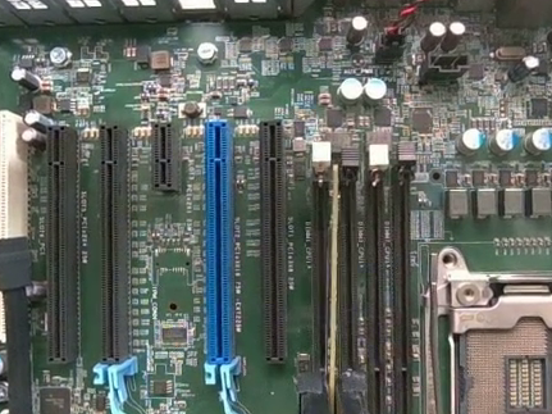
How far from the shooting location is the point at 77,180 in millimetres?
202

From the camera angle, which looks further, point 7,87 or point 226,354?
point 7,87

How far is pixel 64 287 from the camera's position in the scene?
195mm

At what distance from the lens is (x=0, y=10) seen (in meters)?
0.20

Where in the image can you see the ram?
(334, 299)

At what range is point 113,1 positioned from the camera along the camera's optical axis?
0.19m

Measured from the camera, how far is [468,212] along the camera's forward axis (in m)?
0.19

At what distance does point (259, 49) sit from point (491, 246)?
0.390 feet

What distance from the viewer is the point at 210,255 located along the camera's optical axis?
190 mm

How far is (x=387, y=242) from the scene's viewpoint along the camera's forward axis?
0.19 metres

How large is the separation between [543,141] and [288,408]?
14.0 centimetres

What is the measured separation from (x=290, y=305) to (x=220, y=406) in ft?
0.16

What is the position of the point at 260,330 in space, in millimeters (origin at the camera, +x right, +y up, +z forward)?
(-6, -48, 194)

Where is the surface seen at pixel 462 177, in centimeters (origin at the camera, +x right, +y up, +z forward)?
(7.3, 1.1, 19.3)

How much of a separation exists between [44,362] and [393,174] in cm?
15.5

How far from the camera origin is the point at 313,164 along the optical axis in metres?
0.18
